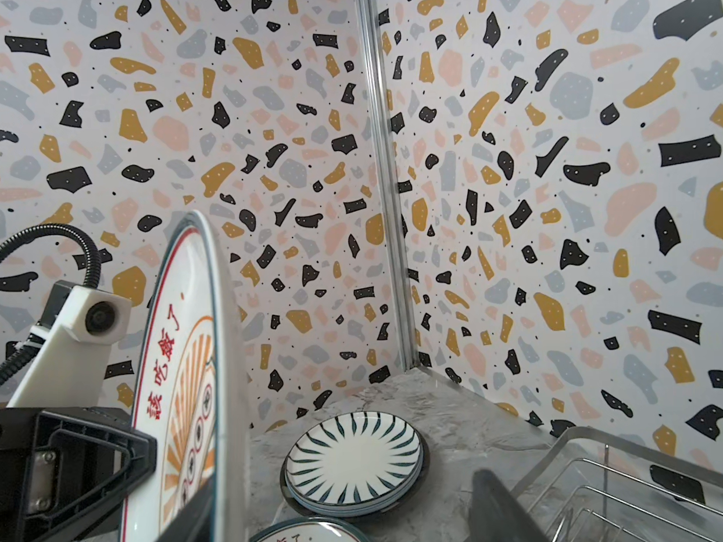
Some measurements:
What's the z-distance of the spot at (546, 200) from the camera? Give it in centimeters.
57.8 cm
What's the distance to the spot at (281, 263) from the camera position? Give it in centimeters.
80.2 cm
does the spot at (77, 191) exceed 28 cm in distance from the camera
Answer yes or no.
Yes
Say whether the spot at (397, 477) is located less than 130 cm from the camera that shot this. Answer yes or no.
Yes
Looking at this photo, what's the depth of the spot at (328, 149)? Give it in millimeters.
828 mm
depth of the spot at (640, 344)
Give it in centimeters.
50.6 cm
